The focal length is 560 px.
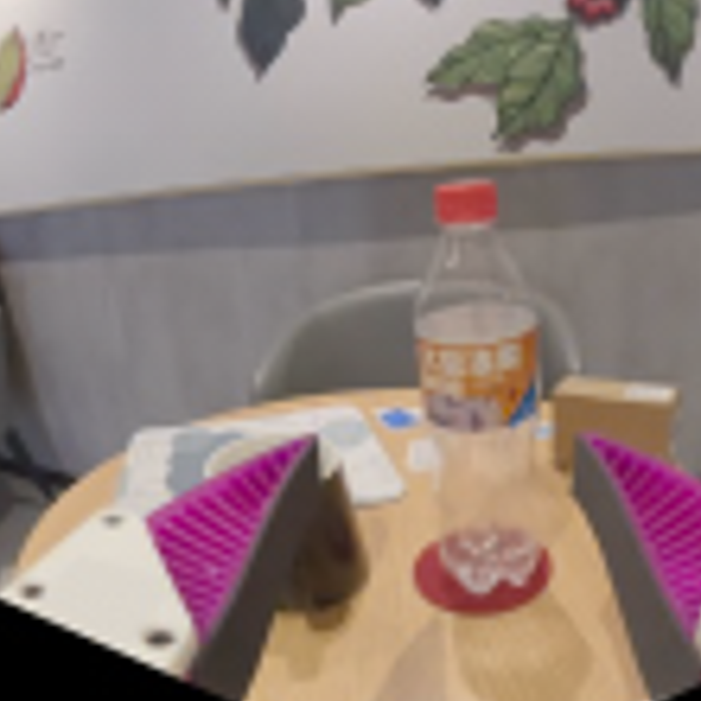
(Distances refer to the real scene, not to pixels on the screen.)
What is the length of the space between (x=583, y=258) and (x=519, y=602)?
1.169 meters

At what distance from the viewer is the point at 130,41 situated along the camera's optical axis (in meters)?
1.314

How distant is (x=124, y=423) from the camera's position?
1.799 metres

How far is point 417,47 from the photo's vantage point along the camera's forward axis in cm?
118.4

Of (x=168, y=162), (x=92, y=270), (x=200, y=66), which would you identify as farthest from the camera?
(x=92, y=270)

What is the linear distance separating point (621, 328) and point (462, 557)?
122.4 cm

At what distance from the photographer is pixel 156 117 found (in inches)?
54.03

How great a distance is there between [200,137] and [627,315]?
1.230 metres

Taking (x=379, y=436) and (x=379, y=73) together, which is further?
(x=379, y=73)

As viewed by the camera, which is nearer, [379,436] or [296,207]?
[379,436]

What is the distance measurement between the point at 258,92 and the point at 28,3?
0.971 meters

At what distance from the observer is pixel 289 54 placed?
1247mm

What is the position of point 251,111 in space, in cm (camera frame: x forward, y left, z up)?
(131.6, 26.9, 59.0)

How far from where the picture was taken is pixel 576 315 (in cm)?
136.8

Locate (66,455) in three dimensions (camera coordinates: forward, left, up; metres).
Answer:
(1.932, 1.107, -0.457)

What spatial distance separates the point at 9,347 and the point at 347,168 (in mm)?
1476

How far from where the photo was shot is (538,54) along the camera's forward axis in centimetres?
113.1

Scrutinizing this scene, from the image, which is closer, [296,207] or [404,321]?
[404,321]

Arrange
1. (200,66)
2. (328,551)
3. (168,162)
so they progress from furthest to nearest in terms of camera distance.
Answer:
(168,162)
(200,66)
(328,551)

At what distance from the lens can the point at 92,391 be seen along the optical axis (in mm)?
1786

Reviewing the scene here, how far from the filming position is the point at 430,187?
4.383 feet

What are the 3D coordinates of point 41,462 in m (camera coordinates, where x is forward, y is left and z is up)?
(1.990, 1.277, -0.520)

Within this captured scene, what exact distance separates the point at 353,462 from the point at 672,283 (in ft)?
3.806
